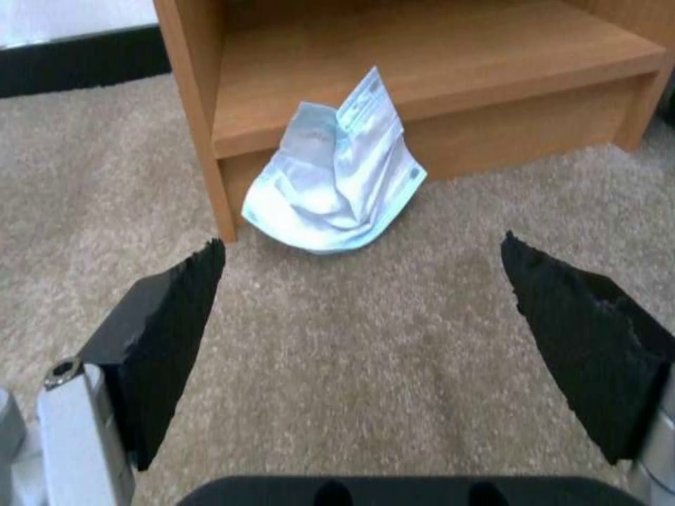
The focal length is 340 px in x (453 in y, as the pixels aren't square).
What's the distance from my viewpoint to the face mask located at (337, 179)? 10.6 inches
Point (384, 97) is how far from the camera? 10.1 inches
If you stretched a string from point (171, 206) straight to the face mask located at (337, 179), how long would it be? 6.8 inches
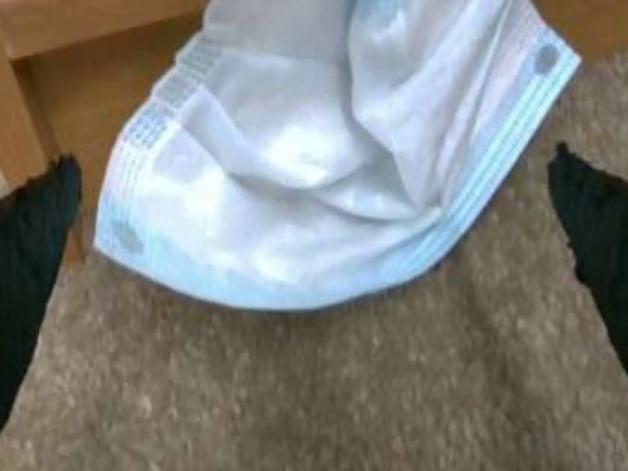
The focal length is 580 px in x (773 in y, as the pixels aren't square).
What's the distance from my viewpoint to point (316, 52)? 6.3 inches
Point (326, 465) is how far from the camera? 6.1 inches
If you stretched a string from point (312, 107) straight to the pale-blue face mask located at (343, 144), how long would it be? 0.5 inches
